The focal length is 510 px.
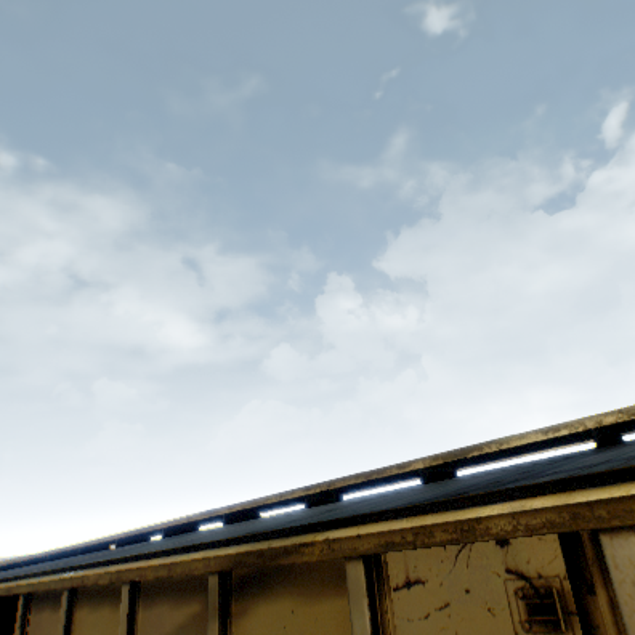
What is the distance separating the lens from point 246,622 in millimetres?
2138

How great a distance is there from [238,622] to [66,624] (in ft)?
5.86

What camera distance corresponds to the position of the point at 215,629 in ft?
7.21

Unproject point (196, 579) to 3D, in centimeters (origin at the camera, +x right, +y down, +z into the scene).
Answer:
(-54, 122, 247)

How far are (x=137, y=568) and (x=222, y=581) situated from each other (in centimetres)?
73

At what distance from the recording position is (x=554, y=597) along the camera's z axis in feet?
4.03

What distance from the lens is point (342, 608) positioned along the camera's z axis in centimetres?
178

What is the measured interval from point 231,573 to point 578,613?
1521mm

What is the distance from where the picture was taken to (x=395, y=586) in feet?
5.19

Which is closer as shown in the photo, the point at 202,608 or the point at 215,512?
the point at 202,608

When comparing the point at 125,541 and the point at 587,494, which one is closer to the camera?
the point at 587,494

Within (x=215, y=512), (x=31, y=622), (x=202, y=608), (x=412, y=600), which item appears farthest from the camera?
(x=215, y=512)

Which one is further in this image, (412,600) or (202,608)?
(202,608)

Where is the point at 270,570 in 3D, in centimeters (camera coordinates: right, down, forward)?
(-17, 101, 210)

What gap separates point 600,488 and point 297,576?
1.22 m

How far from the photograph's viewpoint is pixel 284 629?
1.96 m

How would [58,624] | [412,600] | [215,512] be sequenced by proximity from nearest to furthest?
1. [412,600]
2. [58,624]
3. [215,512]

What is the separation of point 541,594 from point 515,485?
0.98ft

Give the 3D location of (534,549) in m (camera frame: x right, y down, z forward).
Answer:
(0.56, 0.60, 1.29)

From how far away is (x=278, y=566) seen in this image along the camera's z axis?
2065 millimetres

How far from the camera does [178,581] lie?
258cm

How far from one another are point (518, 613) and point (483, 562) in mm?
142

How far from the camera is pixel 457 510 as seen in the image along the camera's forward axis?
1465mm
